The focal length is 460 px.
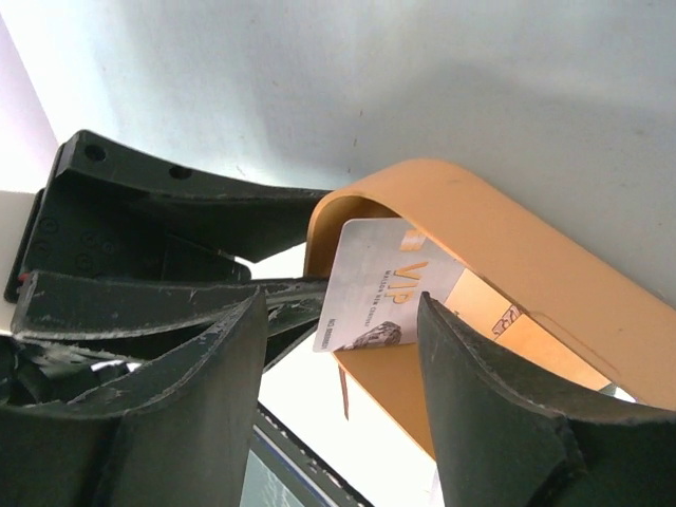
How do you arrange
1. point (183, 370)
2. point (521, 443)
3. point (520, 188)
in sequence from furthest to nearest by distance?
point (520, 188), point (183, 370), point (521, 443)

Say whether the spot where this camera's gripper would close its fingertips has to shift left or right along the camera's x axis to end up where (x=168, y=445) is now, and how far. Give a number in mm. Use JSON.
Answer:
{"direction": "left", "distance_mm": 26}

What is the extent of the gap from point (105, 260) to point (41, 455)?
15.6cm

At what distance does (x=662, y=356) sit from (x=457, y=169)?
8.2 centimetres

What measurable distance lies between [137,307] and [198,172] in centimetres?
6.5

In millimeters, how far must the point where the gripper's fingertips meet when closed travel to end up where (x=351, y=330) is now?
46

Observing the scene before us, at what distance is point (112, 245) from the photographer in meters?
0.188

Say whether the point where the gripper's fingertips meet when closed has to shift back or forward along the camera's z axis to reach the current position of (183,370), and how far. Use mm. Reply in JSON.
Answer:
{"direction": "back", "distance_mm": 63}

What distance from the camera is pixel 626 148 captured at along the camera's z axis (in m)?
0.123

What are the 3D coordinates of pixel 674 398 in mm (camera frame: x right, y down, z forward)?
(79, 34, 104)

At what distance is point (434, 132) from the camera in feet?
0.552

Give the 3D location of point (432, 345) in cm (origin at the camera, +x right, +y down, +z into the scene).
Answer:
(2.6, 2.5, 12.5)

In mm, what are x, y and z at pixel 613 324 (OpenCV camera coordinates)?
(73, 19, 118)

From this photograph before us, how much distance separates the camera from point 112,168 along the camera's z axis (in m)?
0.183

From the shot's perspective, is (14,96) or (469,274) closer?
(469,274)

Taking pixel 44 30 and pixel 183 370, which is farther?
pixel 44 30

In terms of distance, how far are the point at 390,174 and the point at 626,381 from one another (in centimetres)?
9.1

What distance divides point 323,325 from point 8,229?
0.126 metres

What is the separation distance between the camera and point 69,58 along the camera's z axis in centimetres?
46.5

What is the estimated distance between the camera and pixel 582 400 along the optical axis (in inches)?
2.65

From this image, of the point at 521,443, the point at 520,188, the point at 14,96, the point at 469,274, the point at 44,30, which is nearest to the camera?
the point at 521,443

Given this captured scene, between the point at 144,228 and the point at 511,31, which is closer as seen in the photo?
the point at 511,31

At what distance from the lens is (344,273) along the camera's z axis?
166 mm

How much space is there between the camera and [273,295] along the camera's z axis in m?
0.173

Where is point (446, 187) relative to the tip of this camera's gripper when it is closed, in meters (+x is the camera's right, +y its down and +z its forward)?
(0.035, -0.039, 0.000)

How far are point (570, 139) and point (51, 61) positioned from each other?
1.914ft

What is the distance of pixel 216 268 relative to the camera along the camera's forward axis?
22.4 cm
